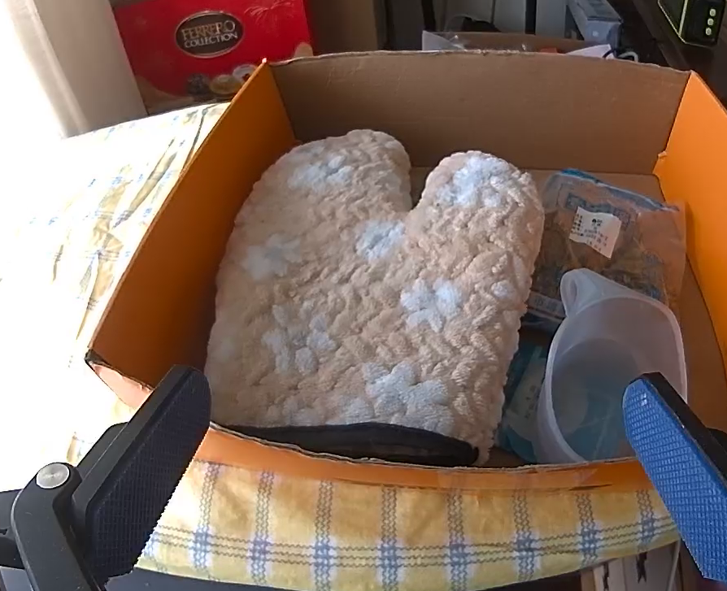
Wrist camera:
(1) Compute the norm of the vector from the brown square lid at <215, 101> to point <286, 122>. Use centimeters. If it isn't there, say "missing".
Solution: missing
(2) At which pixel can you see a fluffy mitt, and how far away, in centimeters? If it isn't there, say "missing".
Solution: <366, 297>, 22.1 cm
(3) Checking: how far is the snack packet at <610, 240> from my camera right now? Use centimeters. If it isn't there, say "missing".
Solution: 25.3
